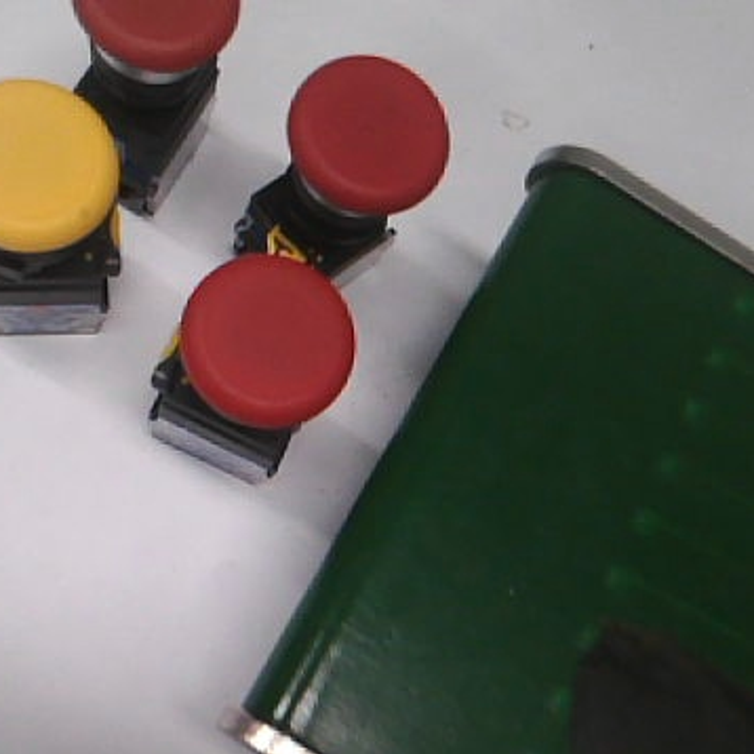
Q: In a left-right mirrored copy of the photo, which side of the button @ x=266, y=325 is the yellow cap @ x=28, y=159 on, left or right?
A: right
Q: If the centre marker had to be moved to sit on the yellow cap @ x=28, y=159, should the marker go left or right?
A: left
